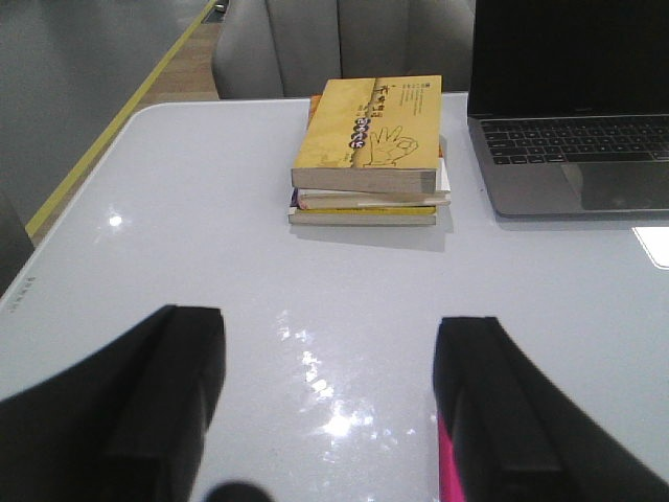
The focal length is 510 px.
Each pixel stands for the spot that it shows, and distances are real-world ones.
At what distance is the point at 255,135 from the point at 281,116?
59mm

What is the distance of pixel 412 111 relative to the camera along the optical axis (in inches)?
22.79

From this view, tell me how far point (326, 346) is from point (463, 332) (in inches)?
12.82

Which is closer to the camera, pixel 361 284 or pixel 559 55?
pixel 361 284

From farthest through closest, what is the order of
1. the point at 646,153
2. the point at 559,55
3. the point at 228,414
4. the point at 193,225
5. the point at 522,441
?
1. the point at 559,55
2. the point at 646,153
3. the point at 193,225
4. the point at 228,414
5. the point at 522,441

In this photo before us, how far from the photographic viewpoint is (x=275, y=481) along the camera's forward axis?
33.7cm

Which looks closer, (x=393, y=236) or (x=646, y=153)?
(x=393, y=236)

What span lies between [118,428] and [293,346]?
35.0 cm

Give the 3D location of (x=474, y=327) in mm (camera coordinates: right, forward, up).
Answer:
(28, 104, -20)

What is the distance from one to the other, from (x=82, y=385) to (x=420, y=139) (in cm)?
48.2

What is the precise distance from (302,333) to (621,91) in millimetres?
518

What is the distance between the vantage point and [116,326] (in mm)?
449

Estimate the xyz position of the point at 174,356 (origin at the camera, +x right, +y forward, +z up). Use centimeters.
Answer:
(-2.9, 9.3, -2.3)

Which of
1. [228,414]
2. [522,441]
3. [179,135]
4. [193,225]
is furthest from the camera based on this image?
[179,135]

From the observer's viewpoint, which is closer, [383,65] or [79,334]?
[79,334]

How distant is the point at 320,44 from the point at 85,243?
2.044ft

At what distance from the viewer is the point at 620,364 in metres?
0.390

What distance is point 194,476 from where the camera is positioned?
9.0 cm

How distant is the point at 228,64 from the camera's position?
2.945 feet

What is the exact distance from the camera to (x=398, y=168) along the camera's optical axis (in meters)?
0.493

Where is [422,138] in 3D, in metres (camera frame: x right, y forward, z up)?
(0.090, 0.530, 0.092)

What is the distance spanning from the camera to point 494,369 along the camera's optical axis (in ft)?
0.300

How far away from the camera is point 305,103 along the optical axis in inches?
30.03
